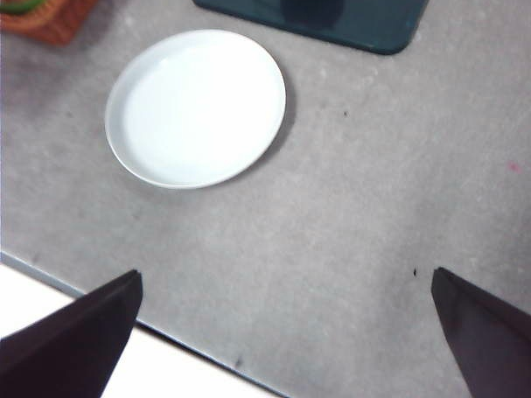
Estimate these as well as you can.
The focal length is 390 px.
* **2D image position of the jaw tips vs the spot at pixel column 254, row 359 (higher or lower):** higher
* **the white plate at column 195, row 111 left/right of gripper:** left
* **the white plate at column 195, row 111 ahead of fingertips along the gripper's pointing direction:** 312 mm
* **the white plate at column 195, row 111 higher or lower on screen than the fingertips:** higher
